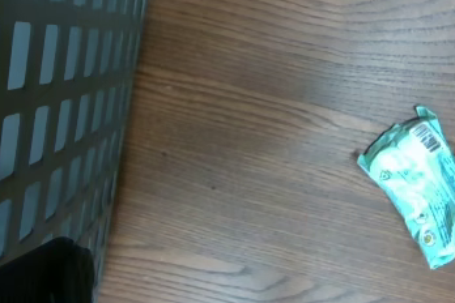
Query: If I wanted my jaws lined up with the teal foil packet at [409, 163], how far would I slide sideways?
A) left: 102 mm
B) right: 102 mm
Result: B) right: 102 mm
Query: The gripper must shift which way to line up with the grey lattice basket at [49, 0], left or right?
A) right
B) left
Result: B) left
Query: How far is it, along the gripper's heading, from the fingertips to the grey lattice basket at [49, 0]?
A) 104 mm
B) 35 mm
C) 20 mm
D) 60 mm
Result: A) 104 mm
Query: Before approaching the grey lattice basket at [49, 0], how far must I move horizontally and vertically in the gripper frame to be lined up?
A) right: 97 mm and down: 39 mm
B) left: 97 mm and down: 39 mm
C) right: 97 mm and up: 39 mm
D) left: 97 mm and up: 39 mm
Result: D) left: 97 mm and up: 39 mm
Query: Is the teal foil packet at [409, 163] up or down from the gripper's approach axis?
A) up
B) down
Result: B) down
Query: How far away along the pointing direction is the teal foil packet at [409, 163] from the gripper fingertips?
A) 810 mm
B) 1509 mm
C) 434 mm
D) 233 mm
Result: D) 233 mm
